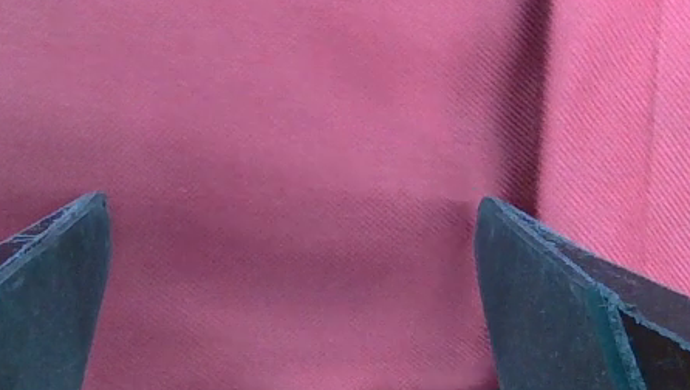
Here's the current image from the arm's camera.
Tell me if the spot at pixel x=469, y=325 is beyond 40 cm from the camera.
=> no
